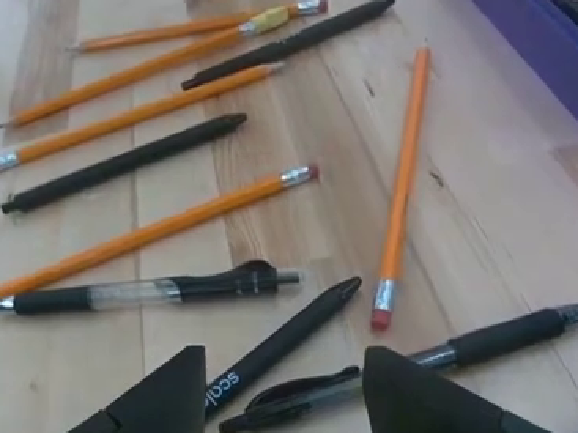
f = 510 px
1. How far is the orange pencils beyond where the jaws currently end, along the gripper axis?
about 14.3 centimeters
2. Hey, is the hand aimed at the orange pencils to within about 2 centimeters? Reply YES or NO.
NO
